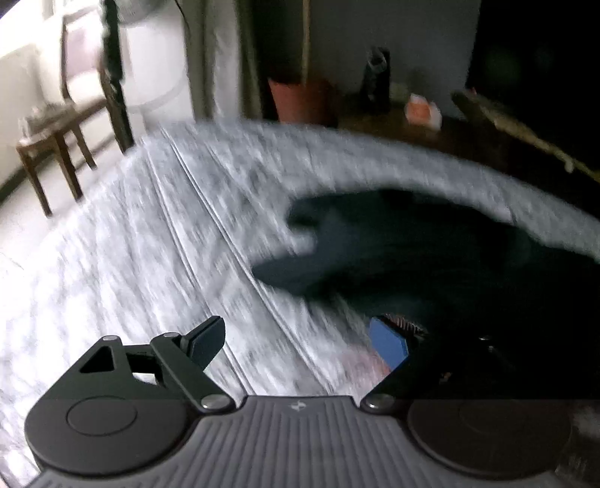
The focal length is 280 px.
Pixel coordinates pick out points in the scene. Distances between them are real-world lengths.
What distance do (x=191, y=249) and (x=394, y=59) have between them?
1106 mm

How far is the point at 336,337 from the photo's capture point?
20.7 centimetres

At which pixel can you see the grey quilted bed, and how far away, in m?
(150, 233), 0.286 m

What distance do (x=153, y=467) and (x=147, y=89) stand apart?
3.575 ft

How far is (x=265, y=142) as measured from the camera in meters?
0.438

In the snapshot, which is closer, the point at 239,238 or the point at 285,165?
the point at 239,238

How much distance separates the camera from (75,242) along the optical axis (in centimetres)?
27.6

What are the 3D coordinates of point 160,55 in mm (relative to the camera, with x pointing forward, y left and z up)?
(671, 456, 664)

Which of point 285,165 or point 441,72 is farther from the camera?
point 441,72

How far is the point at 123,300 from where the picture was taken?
22.4 cm

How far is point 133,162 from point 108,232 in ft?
0.636

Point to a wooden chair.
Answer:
(64, 128)

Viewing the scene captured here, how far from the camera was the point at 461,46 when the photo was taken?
74.1 centimetres

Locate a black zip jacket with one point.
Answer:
(431, 255)

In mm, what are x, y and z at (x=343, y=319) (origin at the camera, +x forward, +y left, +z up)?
(217, -37, -51)

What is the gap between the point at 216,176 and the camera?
363 millimetres

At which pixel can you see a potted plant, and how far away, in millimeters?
(300, 98), 729 millimeters

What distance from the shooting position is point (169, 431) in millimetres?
46

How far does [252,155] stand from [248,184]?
83 millimetres

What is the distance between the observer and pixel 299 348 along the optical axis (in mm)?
202

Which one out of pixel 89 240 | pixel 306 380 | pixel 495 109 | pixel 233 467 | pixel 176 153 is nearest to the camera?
pixel 233 467
